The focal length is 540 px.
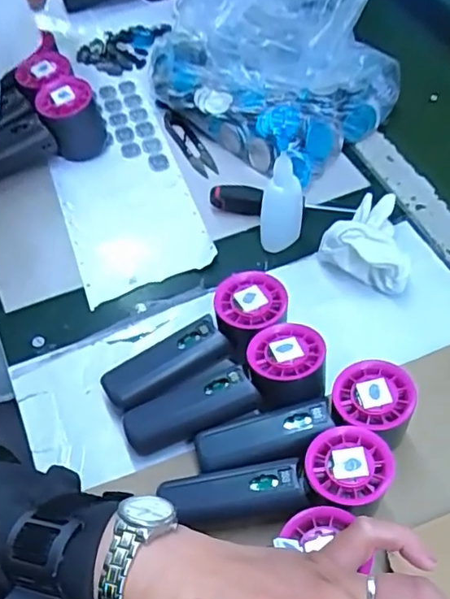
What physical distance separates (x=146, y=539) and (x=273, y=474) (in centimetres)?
12.9

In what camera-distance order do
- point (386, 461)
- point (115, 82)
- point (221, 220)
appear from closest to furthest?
point (386, 461) < point (221, 220) < point (115, 82)

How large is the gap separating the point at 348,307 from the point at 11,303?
306mm

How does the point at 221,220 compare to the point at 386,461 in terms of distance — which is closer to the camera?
the point at 386,461

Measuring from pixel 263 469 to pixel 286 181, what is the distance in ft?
0.89

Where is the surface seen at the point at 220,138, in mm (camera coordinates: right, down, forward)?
(-2, -154, 661)

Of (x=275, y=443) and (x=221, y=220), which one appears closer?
(x=275, y=443)

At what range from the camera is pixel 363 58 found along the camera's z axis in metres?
0.64

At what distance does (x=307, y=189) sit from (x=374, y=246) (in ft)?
0.43

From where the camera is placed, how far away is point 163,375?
42.6 centimetres

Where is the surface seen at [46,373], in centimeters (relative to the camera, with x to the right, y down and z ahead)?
(-14.9, 6.7, 46.8)

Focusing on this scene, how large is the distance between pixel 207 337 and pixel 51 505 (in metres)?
0.20

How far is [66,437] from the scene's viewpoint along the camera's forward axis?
43.5 cm

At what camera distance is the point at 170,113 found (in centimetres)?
69.9

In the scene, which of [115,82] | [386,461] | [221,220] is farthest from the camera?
[115,82]

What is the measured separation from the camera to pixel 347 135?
650 millimetres

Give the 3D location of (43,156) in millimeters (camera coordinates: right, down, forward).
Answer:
(-182, -129, 639)

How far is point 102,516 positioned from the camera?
0.25 meters

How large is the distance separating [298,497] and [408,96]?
1.856 feet

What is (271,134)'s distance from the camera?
2.057 ft

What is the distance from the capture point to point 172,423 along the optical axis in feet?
1.29

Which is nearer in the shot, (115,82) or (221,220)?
(221,220)

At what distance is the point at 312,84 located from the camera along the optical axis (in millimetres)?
635
